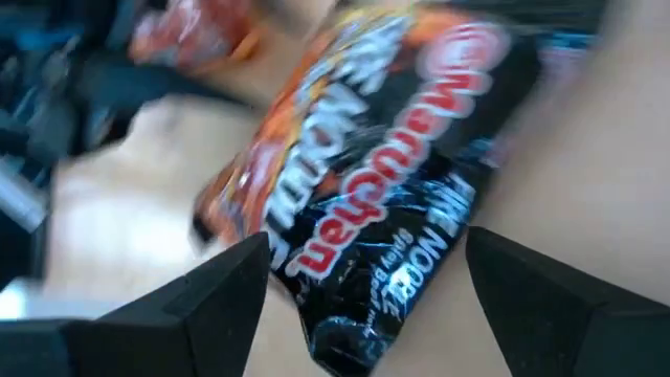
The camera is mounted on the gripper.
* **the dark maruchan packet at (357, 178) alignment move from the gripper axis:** Left: 0.003 m, up: 0.021 m.
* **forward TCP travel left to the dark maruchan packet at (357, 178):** 0.008 m.
